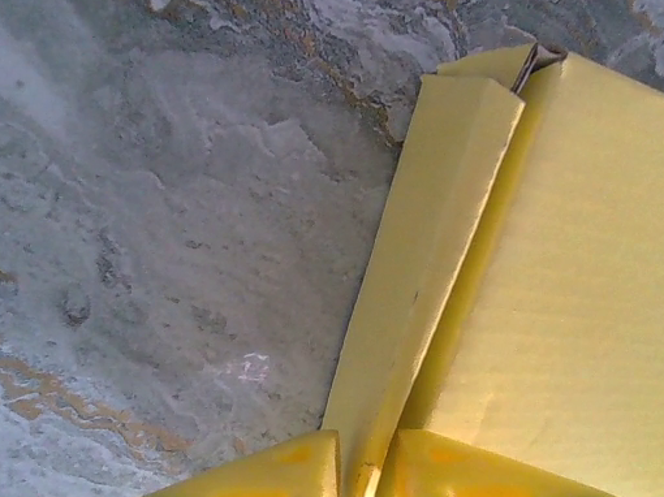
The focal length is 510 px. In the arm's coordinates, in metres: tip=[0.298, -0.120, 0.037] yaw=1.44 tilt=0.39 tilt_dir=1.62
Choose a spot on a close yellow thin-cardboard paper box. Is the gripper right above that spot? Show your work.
Close yellow thin-cardboard paper box: pixel (563, 310)
Going straight down, the gripper lands at: (366, 456)
Error right in the picture ~ 0.037 m
Error up in the picture ~ 0.025 m
Picture right, in the arm's axes = (cos(yaw), sin(yaw)) = (cos(1.44), sin(1.44)) = (0.130, 0.991)
Picture up, in the arm's axes = (-sin(yaw), cos(yaw)) = (-0.991, 0.130)
Move = error right * picture right + error up * picture up = 0.037 * (0.130, 0.991) + 0.025 * (-0.991, 0.130) = (-0.020, 0.040) m
Goal = tip + move = (0.298, -0.120) + (-0.020, 0.040) = (0.278, -0.080) m
Distance to move = sqrt((-0.020)**2 + 0.040**2) = 0.045 m
Lined up (within 0.02 m)? 0.045 >= 0.02, so no
